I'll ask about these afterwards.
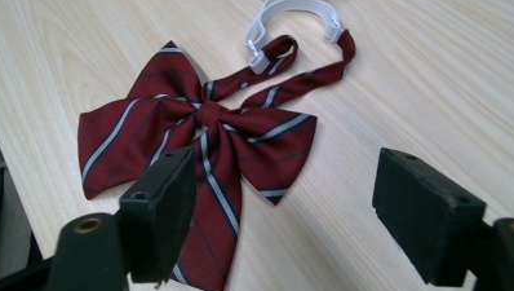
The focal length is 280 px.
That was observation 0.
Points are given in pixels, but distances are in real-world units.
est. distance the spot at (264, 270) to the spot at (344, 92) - 0.12m
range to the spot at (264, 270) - 0.15m
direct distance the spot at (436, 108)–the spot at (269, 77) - 0.11m
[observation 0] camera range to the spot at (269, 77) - 0.19m
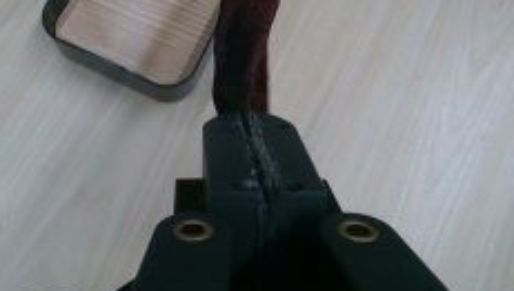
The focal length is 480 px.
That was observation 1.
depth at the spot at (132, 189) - 0.28m
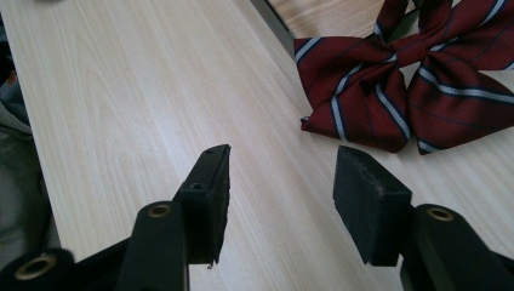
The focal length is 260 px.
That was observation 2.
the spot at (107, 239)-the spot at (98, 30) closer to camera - The spot at (107, 239)
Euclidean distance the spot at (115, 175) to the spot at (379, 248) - 0.20m
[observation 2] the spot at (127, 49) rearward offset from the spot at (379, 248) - 0.17m
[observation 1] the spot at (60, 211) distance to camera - 0.27m
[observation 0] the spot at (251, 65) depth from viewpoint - 0.18m
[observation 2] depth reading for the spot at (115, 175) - 0.21m
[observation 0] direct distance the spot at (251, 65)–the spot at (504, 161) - 0.16m
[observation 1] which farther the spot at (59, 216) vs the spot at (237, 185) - The spot at (59, 216)
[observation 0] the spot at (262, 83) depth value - 0.19m
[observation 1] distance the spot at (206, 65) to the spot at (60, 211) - 0.12m
